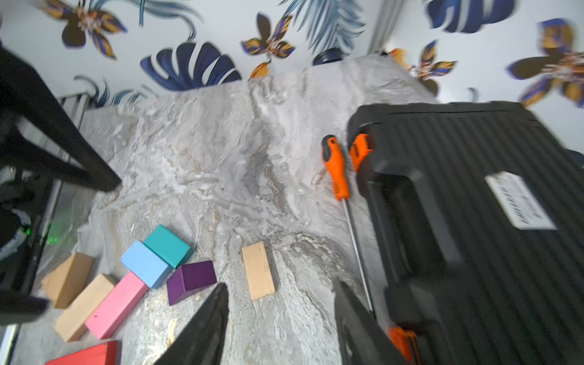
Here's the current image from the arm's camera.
Is the teal brick seen at (163, 242) less than 0.1 m from the gripper's fingertips?
[A] No
[B] Yes
A
can u tell if the pink brick seen at (104, 321) is left or right of gripper
[A] left
[B] right
A
How far should the end effector advance along its axis to be level with the pink brick seen at (104, 321)?
[A] 0.073 m
[B] 0.107 m
[C] 0.157 m
A
Fingertips to the purple brick seen at (193, 276), what's the distance?
[A] 0.112 m
[B] 0.195 m
[C] 0.340 m
B
In the picture from the camera on the wrist, what's the up/down difference between the pink brick seen at (104, 321) and the gripper's direction line?
[A] down: 0.148 m
[B] up: 0.148 m
A
